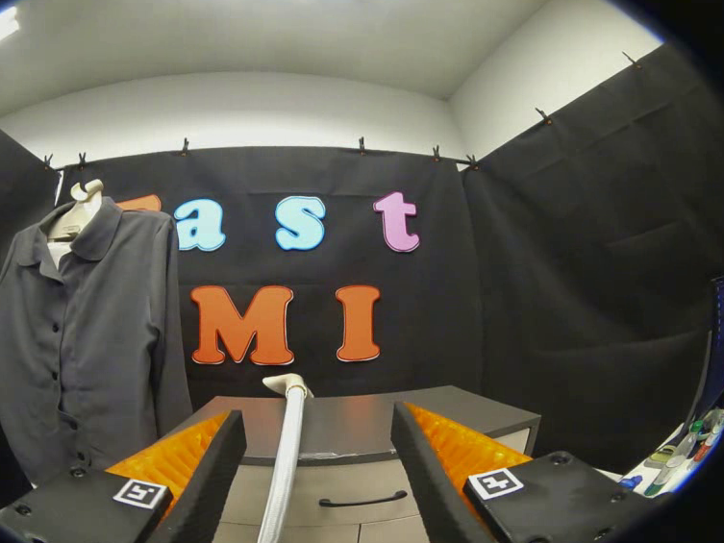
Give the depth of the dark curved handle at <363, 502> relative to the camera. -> 304 mm
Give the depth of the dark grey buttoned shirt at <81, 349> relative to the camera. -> 352 mm
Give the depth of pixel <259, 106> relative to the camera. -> 2079 mm
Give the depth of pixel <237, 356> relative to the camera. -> 1070 mm
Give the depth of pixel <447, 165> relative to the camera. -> 1572 mm
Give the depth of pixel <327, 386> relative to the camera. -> 1130 mm
